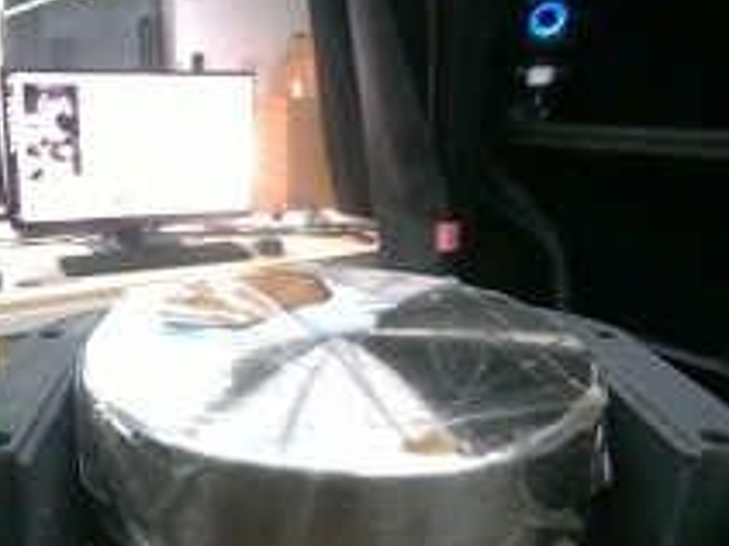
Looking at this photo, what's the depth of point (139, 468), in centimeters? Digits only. 6.9
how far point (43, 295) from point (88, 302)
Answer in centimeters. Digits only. 8.8
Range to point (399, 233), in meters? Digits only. 1.605
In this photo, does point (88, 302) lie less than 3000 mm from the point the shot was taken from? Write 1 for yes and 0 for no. 1
